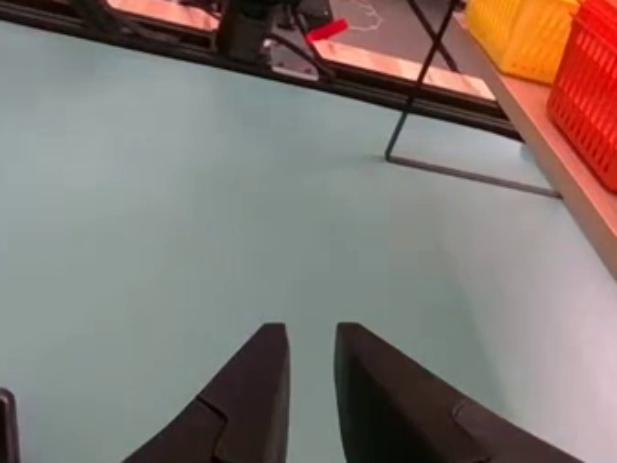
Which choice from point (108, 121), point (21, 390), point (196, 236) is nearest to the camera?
point (21, 390)

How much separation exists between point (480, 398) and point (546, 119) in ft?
0.575

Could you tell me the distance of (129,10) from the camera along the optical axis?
63.5 centimetres

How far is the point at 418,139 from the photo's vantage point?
2.054 ft

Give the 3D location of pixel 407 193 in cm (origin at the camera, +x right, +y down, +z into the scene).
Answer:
(8.7, -3.4, 54.3)

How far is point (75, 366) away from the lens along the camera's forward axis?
308mm

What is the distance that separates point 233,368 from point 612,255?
0.253 meters

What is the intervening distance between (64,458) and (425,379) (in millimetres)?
242

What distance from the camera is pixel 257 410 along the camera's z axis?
71 mm

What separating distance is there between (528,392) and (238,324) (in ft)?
0.631

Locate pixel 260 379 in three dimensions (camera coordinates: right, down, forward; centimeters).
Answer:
(-0.7, 2.0, 8.0)

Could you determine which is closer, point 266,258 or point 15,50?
point 266,258

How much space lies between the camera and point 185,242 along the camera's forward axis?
410 mm

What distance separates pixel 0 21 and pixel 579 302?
1.913 feet

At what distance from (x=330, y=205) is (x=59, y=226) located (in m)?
0.212

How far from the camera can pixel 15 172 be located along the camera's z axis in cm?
41.2

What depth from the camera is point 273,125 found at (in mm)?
565

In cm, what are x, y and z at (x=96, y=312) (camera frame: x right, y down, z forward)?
(-12.4, 4.7, 34.0)

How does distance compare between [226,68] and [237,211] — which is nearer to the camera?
[237,211]

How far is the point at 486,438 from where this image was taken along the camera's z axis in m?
0.067

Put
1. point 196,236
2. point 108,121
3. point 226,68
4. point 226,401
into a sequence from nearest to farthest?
point 226,401
point 196,236
point 108,121
point 226,68

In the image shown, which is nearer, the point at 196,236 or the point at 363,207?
the point at 196,236

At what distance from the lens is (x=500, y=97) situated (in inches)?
16.20
